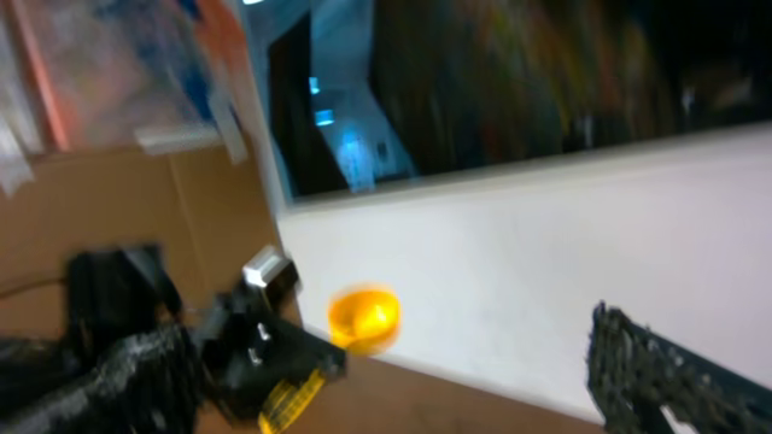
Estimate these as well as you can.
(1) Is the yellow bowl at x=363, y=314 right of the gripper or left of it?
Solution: left
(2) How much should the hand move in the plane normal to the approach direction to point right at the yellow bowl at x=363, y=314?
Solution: 18 millimeters left, 159 millimeters down
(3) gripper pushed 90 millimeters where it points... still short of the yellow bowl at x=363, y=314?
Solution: Yes
